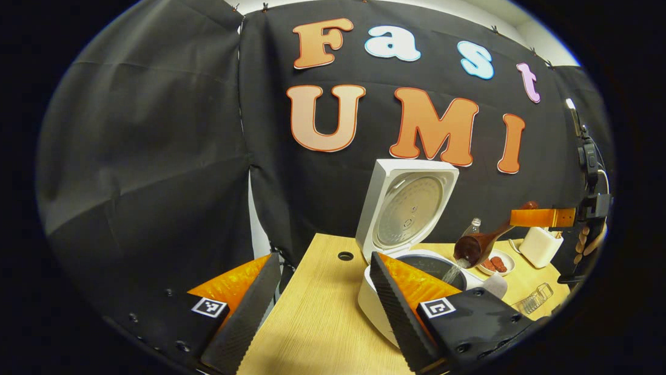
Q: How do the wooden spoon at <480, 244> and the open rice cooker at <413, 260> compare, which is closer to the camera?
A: the wooden spoon
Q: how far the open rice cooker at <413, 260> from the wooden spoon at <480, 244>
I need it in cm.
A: ~20.0 cm
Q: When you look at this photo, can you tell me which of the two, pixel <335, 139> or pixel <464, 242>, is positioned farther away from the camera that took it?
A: pixel <335, 139>
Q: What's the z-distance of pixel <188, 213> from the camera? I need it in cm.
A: ~53.9 cm
